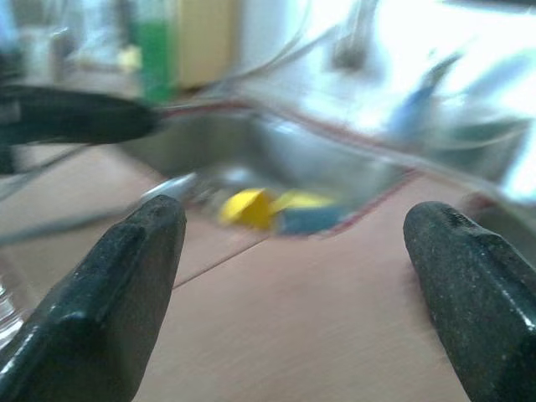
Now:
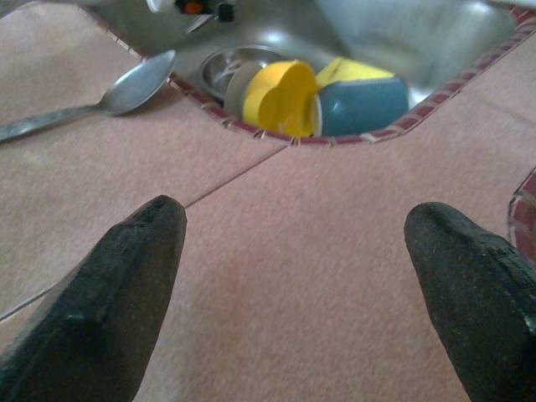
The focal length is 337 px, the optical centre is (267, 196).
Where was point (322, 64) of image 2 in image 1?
[272, 196]
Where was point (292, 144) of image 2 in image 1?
[267, 239]
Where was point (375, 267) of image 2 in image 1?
[328, 309]
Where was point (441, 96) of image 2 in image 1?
[359, 214]
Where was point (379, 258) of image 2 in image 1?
[330, 304]
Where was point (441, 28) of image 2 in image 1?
[357, 175]
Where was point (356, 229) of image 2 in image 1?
[314, 288]
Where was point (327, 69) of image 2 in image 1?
[277, 199]
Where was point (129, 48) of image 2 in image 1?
[140, 175]
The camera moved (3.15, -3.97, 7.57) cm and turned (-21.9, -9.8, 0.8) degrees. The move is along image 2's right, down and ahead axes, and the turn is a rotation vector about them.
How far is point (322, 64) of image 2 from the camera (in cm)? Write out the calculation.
Match in image 1: (272, 196)
Lens distortion: small
Corrected for the turn = (272, 196) rotated by (21.9, 9.8, -0.8) degrees = (333, 58)
Shift in x = 333 - 322 = 11 px
Pixels from centre = 333 - 267 = 66 px
Depth = (focal length * move right - pixels from centre * move ahead) / shift = (337 * 3.15 - 66 * 7.57) / 11 = (1061.55 - 499.62) / 11 = 561.93 / 11 = 51.1 cm
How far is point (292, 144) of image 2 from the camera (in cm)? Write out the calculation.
Match in image 1: (267, 239)
Lens distortion: small
Corrected for the turn = (267, 239) rotated by (21.9, 9.8, -0.8) degrees = (326, 107)
Shift in y = 107 - 144 = -37 px
Pixels from centre = 107 - 196 = -89 px
Depth = (focal length * move down - pixels from centre * move ahead) / shift = (337 * (-3.97) - (-89) * 7.57) / (-37) = (-1337.89 - (-673.73)) / (-37) = -664.16 / (-37) = 18.0 cm
